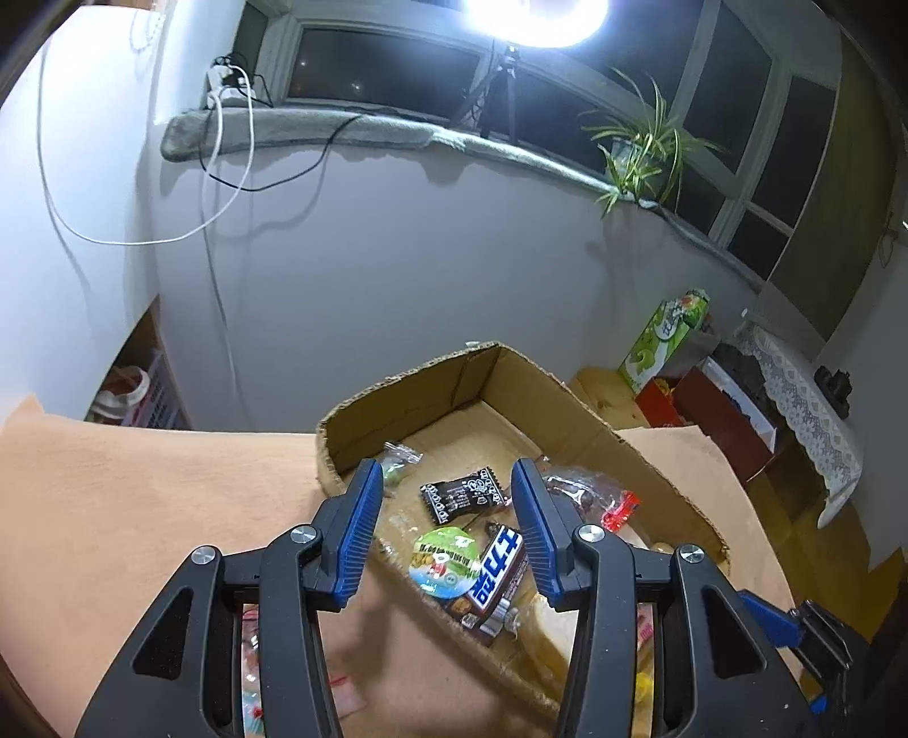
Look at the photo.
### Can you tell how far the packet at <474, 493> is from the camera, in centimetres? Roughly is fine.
22 cm from the camera.

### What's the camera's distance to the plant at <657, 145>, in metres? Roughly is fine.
Maybe 0.45 m.

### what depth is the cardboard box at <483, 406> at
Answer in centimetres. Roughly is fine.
The camera is 30 cm from the cardboard box at <483, 406>.

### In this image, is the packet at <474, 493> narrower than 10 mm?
no

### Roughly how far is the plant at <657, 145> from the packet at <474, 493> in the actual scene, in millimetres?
Estimated: 660 mm.

